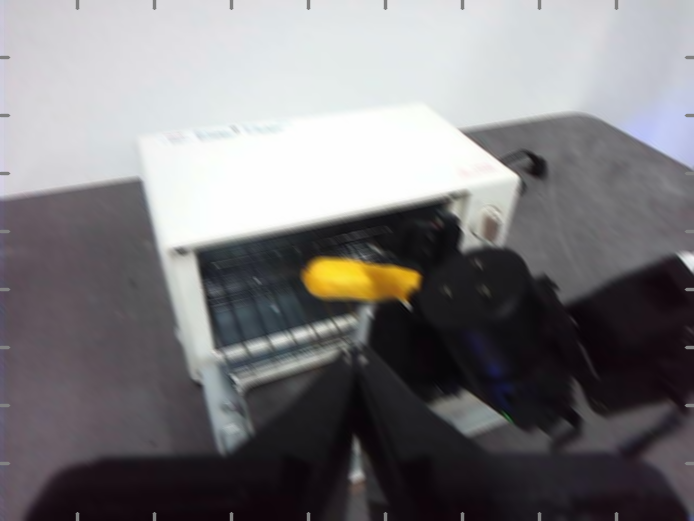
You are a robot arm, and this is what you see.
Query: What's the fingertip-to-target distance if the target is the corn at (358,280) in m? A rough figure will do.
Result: Straight-line range from the fingertips to the corn at (358,280): 0.35 meters.
